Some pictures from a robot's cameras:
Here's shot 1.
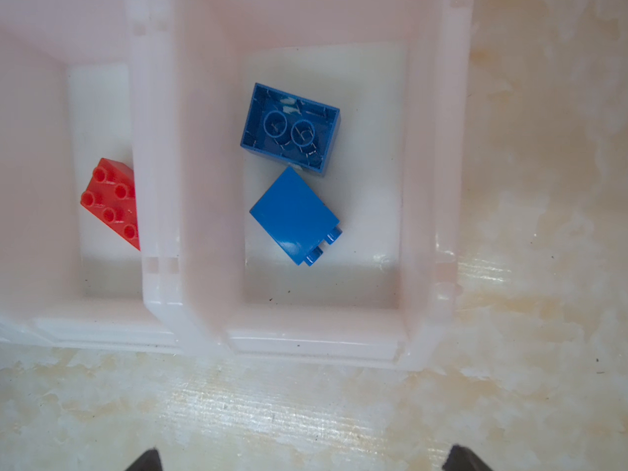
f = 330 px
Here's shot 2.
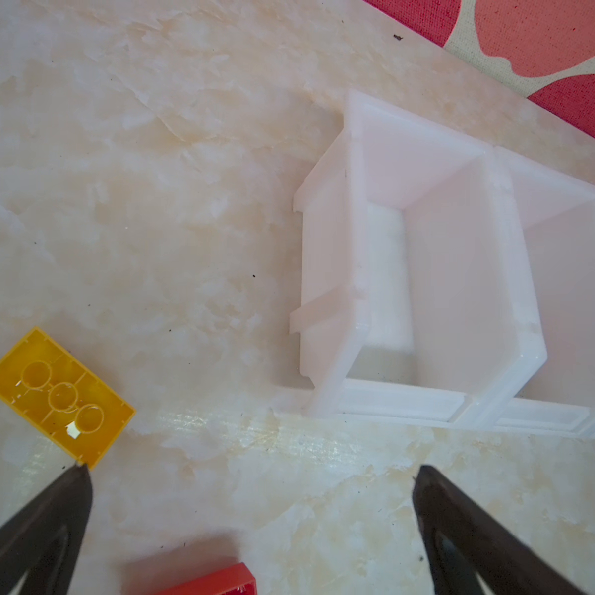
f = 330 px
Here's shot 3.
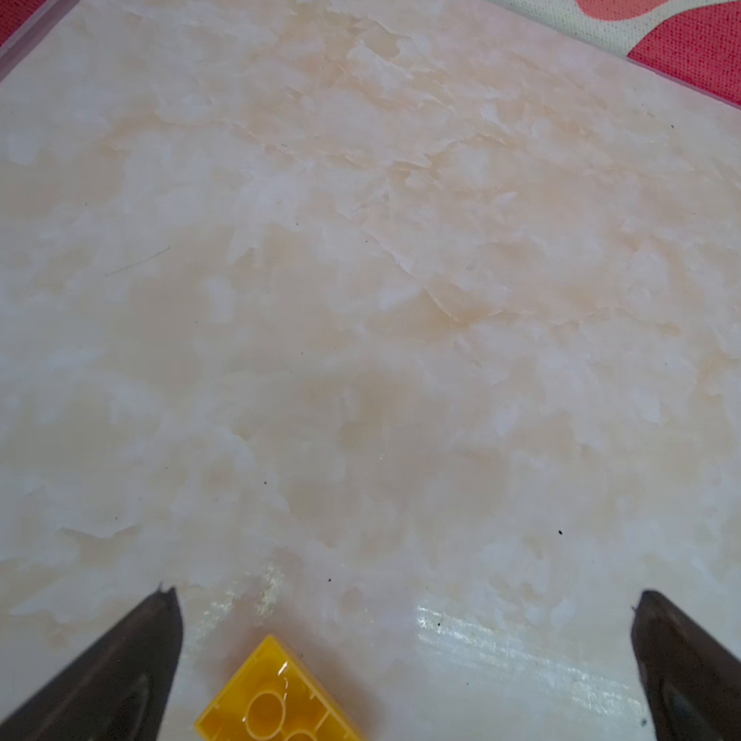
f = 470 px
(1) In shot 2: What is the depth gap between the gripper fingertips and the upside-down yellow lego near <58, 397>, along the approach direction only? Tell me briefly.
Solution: The upside-down yellow lego near <58, 397>: 6.4 cm.
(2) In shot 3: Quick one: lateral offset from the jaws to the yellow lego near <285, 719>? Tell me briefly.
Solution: Approximately 4.0 cm to the left.
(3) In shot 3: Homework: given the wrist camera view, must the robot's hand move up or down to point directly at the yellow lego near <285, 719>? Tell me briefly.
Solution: Down, in its own frame.
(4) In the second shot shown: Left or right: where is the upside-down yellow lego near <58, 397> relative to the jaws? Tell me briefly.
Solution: That's left.
